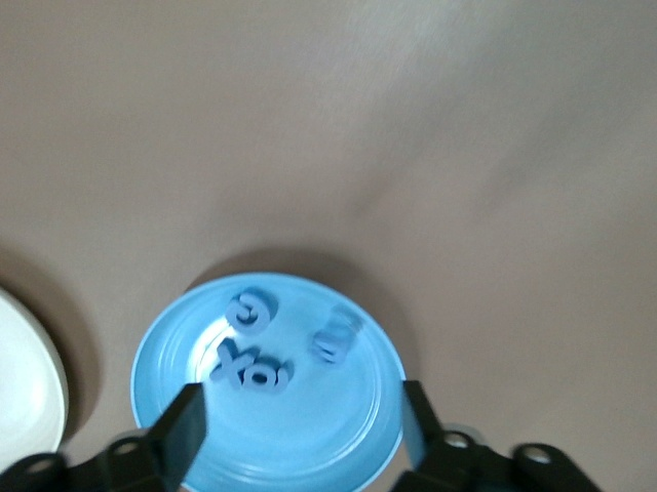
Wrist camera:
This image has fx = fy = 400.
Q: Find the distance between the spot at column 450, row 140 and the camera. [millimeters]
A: 261 millimeters
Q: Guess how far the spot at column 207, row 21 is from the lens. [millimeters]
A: 247 millimeters
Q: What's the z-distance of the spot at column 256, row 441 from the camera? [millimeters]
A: 316 millimeters
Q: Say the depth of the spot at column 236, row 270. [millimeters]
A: 289 millimeters
